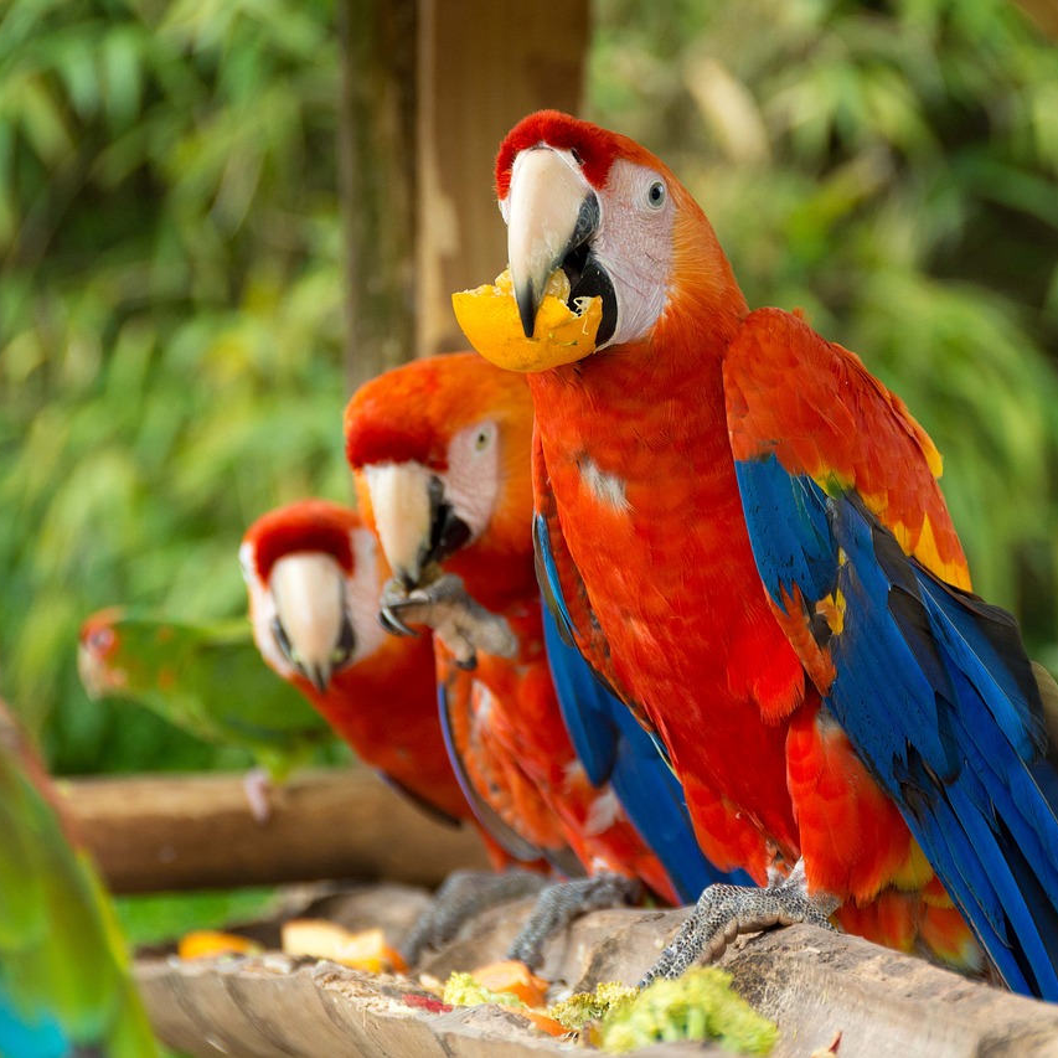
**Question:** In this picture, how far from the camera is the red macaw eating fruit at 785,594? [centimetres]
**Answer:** approximately 93.7 centimetres

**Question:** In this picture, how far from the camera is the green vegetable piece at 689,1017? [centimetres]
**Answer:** approximately 86.3 centimetres

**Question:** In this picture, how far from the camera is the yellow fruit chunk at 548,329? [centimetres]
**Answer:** approximately 89.0 centimetres

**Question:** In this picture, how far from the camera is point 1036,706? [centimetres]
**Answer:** approximately 95.6 centimetres

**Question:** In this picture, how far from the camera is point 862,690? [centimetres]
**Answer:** approximately 93.8 centimetres

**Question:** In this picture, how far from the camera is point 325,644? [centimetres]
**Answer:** approximately 128.9 centimetres

